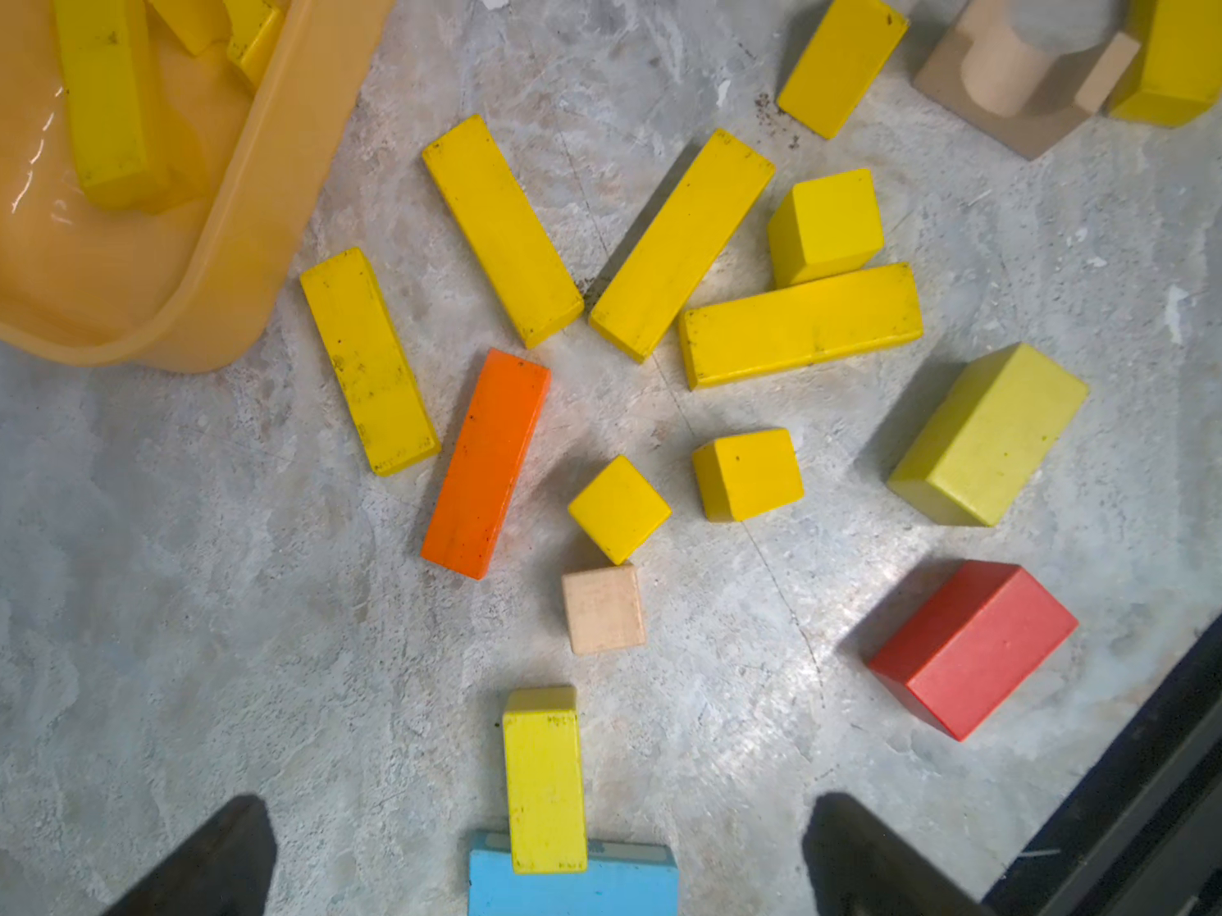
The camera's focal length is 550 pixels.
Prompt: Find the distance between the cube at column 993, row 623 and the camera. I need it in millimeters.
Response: Approx. 198 millimeters

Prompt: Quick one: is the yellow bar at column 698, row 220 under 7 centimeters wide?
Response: Yes

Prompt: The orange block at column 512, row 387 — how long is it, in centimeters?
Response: Approx. 8.7 centimeters

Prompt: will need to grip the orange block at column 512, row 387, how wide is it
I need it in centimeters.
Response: Approx. 2.9 centimeters

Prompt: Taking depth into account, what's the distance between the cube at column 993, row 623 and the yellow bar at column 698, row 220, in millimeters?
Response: Approx. 181 millimeters

